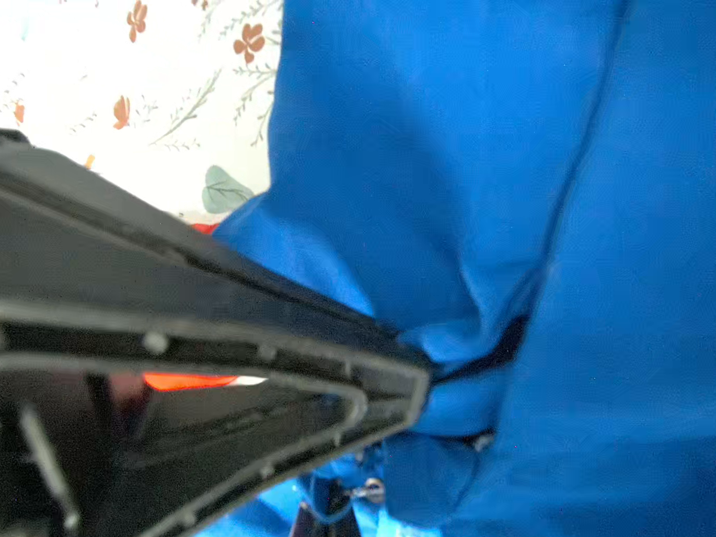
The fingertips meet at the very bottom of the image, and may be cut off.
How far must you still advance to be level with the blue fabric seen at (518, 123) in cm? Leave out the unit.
1.2

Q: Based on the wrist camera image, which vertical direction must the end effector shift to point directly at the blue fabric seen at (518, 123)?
up

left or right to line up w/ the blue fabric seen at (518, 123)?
right

